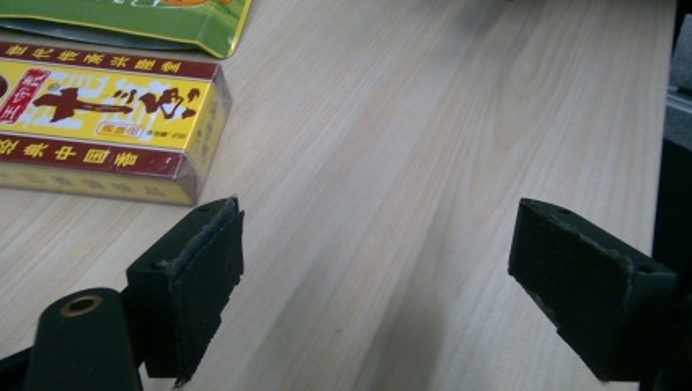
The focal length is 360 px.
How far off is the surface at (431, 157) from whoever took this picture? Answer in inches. 6.4 in
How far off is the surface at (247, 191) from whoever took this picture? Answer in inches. 5.9 in
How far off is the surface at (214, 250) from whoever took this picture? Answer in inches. 3.0 in
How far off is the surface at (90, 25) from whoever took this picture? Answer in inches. 7.0 in
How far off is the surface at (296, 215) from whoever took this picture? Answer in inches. 5.7 in
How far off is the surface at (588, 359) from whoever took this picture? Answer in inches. 2.7 in
